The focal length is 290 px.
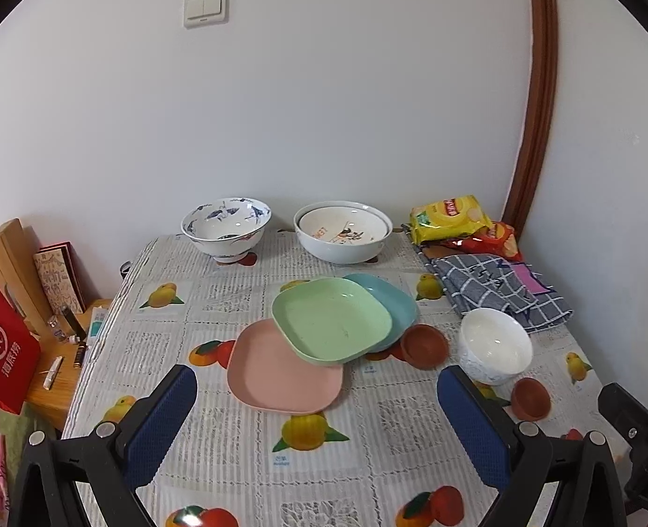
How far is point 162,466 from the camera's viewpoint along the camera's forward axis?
0.227 m

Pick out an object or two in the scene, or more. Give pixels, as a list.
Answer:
- light switch [206, 8]

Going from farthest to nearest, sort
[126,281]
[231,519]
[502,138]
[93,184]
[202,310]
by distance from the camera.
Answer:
[502,138]
[93,184]
[126,281]
[202,310]
[231,519]

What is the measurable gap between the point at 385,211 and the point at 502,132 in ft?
1.320

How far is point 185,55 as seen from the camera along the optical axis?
16.56 inches

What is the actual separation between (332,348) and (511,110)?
2.442 ft

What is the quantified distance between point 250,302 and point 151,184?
1.280 ft

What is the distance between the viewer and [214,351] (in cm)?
37.7

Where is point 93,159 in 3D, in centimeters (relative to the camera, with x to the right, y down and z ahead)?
(-54.3, -26.3, 49.1)

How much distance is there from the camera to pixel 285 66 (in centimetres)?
48.1

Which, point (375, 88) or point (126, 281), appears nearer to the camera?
point (126, 281)

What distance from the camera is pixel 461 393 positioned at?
88 millimetres

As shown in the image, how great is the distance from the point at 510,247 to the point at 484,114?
1.117 feet

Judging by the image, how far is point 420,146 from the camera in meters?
0.616

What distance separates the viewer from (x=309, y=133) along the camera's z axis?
57.2 cm

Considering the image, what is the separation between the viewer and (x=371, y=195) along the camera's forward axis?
2.205 feet

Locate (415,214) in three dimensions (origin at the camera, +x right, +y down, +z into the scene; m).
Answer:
(0.208, -0.115, 0.632)

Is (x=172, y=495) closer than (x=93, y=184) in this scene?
Yes
